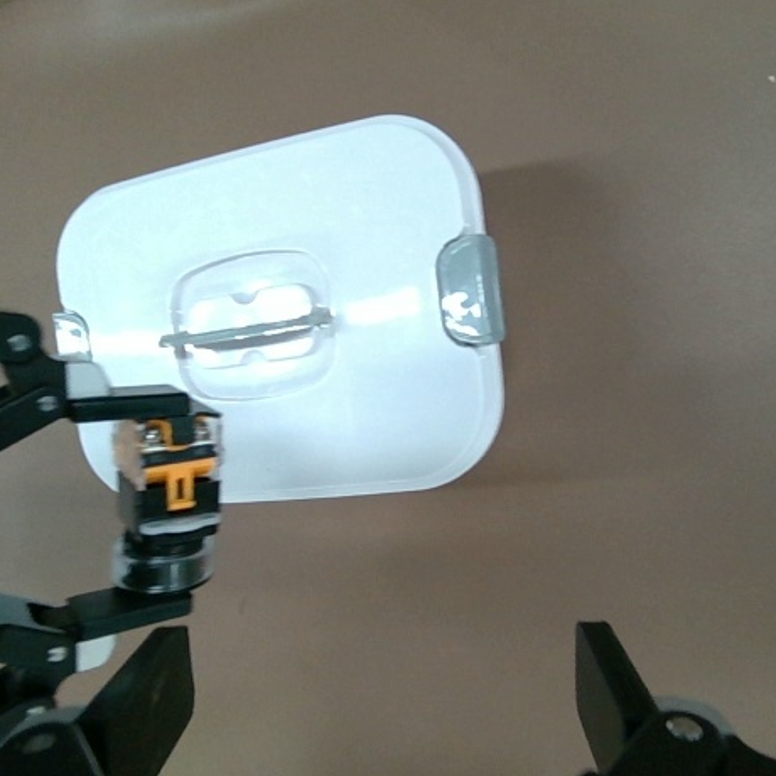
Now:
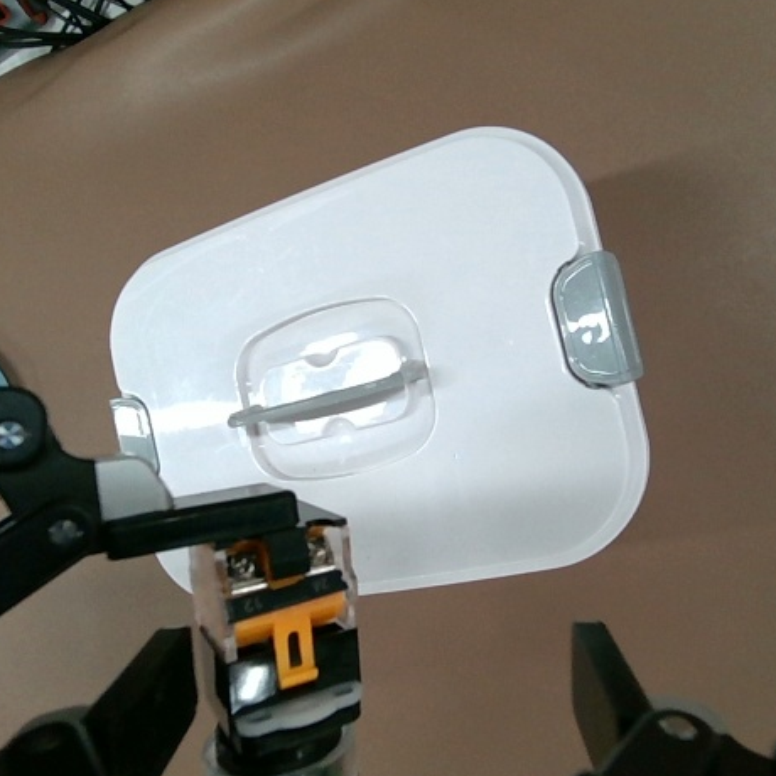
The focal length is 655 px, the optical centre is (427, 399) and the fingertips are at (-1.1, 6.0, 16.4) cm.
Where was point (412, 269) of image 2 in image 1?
[327, 229]
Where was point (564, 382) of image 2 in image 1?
[440, 338]
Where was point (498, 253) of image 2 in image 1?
[398, 225]
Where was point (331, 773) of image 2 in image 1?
[194, 565]
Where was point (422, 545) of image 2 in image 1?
[314, 463]
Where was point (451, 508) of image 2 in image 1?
[339, 434]
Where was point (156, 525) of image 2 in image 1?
[101, 404]
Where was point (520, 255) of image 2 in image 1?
[416, 229]
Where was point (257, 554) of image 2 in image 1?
[162, 429]
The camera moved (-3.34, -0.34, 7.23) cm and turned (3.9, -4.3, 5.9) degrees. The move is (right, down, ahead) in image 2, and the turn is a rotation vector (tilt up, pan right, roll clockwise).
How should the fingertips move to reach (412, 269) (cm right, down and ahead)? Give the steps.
Match in image 1: (327, 229)
Lens distortion: small
Corrected for the turn = (327, 229) rotated by (-3.9, 4.3, -5.9) degrees = (364, 285)
Shift in x = 364 − 412 = -48 px
Pixels from centre = 364 − 427 = -63 px
Depth = (focal length × move right − pixels from centre × move ahead) / shift = (655 × (-3.34) − (-63) × 7.23) / (-48) = (-2187.7 − (-455.49)) / (-48) = -1732.21 / (-48) = 36.1 cm
Right of the camera = (x − centre x) × depth / focal length = (412 − 427) × 36.1 / 655 = -0.8 cm
Down from the camera = (y − centre y) × depth / focal length = (269 − 399) × 36.1 / 655 = -7.2 cm
Offset = (right, down, depth) − fingertips = (-0.8, -7.2, 36.1) − (-1.1, 6.0, 16.4) = (0.3, -13.2, 19.7) cm
Between the fingers? no
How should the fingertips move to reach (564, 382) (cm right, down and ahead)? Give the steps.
Match in image 1: (440, 338)
Lens distortion: small
Corrected for the turn = (440, 338) rotated by (-3.9, 4.3, -5.9) degrees = (485, 379)
Shift in x = 485 − 564 = -79 px
Pixels from centre = 485 − 427 = 58 px
Depth = (focal length × move right − pixels from centre × move ahead) / shift = (655 × (-3.34) − 58 × 7.23) / (-79) = (-2187.7 − 419.34) / (-79) = -2607.04 / (-79) = 33.0 cm
Right of the camera = (x − centre x) × depth / focal length = (564 − 427) × 33.0 / 655 = 6.9 cm
Down from the camera = (y − centre y) × depth / focal length = (382 − 399) × 33.0 / 655 = -0.9 cm
Offset = (right, down, depth) − fingertips = (6.9, -0.9, 33.0) − (-1.1, 6.0, 16.4) = (8.0, -6.9, 16.6) cm
Between the fingers? no
